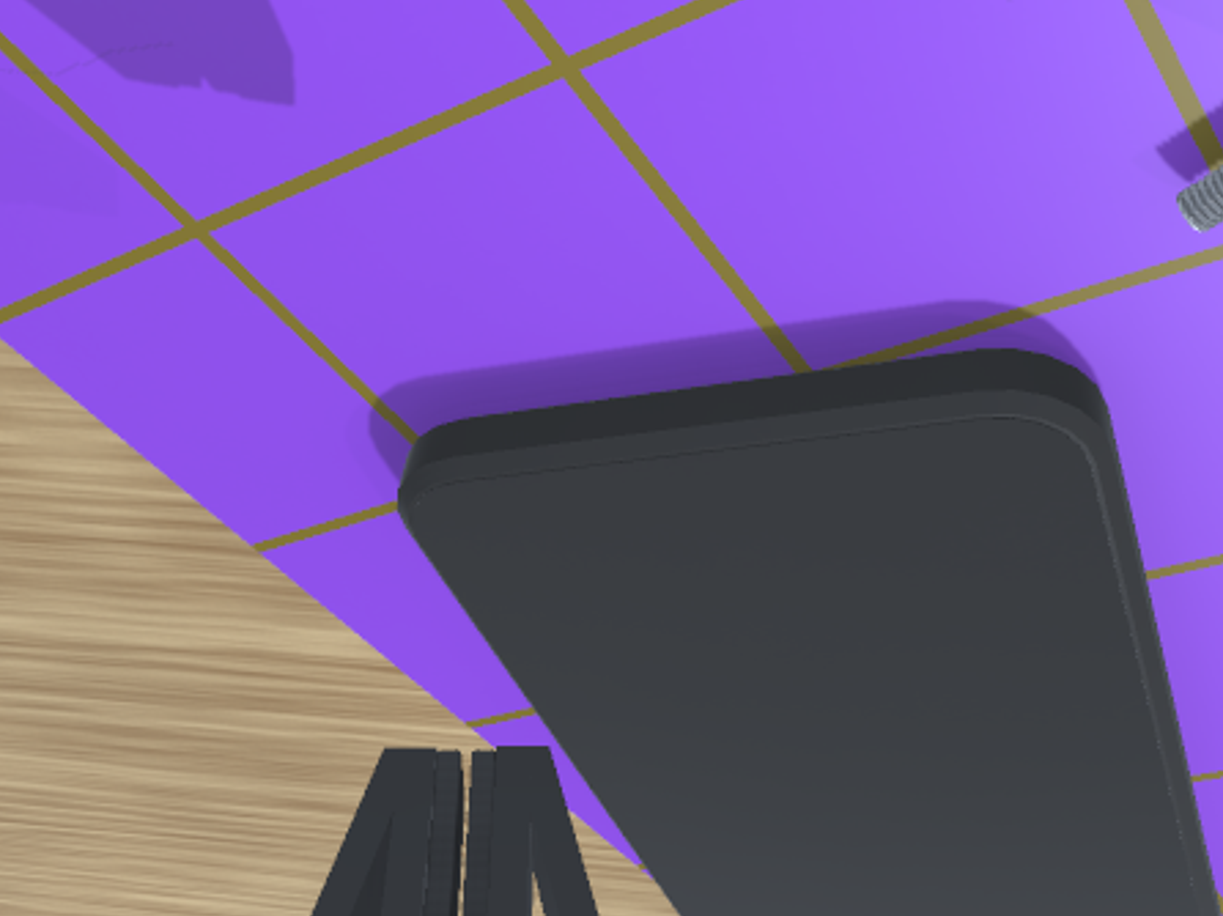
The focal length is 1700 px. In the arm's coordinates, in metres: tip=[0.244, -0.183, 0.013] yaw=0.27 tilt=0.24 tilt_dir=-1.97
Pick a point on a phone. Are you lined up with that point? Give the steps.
Phone: at (859, 692)
Spot straight below the gripper: (556, 348)
Offset right in the picture ≈ 0.035 m
Offset up in the picture ≈ -0.043 m
Picture right, in the arm's axes = (cos(yaw), sin(yaw)) = (cos(0.27), sin(0.27)) = (0.964, 0.267)
Picture up, in the arm's axes = (-sin(yaw), cos(yaw)) = (-0.267, 0.964)
Move = offset right × picture right + offset up × picture up = 0.035 × (0.964, 0.267) + (-0.043) × (-0.267, 0.964) = (0.045, -0.032) m
Target = tip + move = (0.244, -0.183) + (0.045, -0.032) = (0.289, -0.215) m
Distance to move = √(0.045² + (-0.032)²) = 0.055 m
Lined up (within 0.02 m)? 0.055 ≥ 0.02, so no
